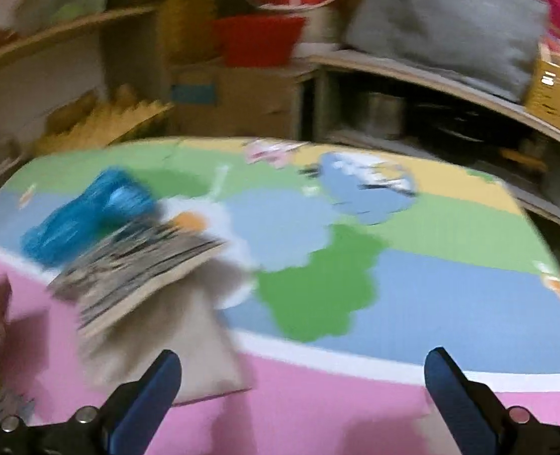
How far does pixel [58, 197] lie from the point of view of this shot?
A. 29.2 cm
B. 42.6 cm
A. 29.2 cm
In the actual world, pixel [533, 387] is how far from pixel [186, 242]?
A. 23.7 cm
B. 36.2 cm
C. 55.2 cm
A. 23.7 cm
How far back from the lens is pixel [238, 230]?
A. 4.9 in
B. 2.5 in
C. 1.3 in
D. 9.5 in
D. 9.5 in
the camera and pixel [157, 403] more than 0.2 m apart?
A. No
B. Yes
A. No
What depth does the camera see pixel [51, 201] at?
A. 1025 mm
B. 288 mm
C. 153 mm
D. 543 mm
B. 288 mm
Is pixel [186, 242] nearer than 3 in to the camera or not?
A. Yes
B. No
B. No
